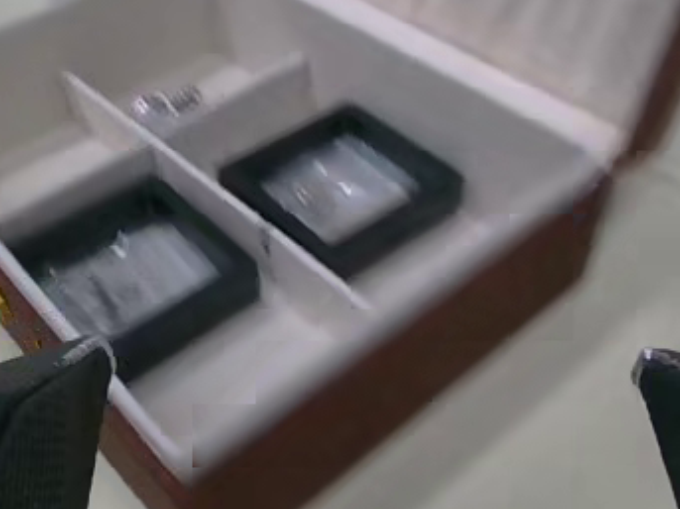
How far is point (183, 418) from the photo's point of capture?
24.1 cm

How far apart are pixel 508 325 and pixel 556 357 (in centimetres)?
2.2

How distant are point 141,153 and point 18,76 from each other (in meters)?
0.07

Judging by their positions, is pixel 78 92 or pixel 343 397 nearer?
pixel 343 397

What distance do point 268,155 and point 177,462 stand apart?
0.16 meters

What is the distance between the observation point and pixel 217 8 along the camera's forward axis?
0.37m

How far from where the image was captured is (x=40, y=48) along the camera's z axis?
0.33 m

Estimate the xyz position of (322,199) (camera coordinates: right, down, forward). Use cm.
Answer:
(-0.7, -2.1, 29.8)

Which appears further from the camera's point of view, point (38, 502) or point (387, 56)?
point (387, 56)

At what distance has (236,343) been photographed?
26.0 centimetres

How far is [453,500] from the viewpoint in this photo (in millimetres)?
223

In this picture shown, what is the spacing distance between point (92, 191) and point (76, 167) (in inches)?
1.98

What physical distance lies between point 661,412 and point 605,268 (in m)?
0.20

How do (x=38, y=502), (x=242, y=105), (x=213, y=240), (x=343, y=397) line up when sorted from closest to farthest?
(x=38, y=502)
(x=343, y=397)
(x=213, y=240)
(x=242, y=105)

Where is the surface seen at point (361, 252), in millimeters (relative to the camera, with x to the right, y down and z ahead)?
(7, 0, 274)

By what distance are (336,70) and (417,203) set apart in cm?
7.6

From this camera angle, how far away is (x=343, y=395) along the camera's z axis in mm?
201

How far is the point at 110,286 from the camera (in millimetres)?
274

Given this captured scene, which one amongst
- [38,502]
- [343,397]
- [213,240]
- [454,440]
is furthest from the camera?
[213,240]

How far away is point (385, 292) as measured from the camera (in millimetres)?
275

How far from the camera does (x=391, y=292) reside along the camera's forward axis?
0.28m

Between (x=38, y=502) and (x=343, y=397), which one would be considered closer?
(x=38, y=502)

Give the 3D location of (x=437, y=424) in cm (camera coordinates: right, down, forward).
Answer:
(3.0, 5.4, 24.1)
